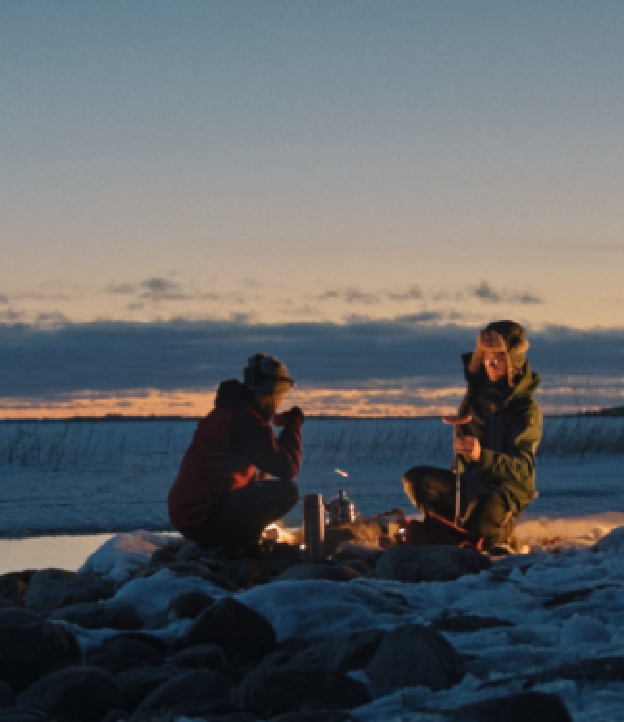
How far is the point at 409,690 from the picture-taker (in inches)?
201

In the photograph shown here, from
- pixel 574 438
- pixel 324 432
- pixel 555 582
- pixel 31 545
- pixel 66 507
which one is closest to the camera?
pixel 555 582

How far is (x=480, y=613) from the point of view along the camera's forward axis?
6852 mm

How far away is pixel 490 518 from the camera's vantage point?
34.7 feet

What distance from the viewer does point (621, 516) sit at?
16.8 metres

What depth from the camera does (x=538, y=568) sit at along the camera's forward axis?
8.78 meters

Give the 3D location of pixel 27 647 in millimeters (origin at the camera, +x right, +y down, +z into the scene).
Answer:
(-1327, 1346, 5968)

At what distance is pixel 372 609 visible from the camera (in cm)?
696

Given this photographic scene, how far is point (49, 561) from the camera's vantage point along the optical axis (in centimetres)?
1288

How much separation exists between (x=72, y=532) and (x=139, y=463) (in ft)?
42.3

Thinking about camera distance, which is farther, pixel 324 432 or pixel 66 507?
pixel 324 432

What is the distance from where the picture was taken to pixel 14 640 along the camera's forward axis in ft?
19.6

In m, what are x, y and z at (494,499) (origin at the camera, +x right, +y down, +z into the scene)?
(1.47, 1.13, 10.53)

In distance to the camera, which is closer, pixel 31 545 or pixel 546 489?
pixel 31 545

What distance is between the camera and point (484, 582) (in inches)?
315

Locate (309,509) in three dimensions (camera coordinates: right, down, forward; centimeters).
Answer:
(-2, 114, 985)

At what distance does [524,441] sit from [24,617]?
539cm

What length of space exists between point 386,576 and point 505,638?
2832 mm

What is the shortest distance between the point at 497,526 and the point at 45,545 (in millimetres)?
5990

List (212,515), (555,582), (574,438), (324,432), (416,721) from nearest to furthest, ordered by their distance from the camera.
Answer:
(416,721), (555,582), (212,515), (574,438), (324,432)

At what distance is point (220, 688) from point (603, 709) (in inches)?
68.7

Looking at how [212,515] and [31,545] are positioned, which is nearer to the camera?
[212,515]

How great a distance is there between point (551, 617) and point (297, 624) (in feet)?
4.22
